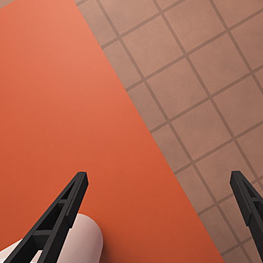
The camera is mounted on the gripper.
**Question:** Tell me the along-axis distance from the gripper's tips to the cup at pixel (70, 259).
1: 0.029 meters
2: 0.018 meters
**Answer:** 2

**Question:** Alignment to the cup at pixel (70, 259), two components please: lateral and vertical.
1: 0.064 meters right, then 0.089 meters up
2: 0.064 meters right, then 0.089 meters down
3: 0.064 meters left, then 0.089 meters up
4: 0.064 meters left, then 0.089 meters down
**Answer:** 4

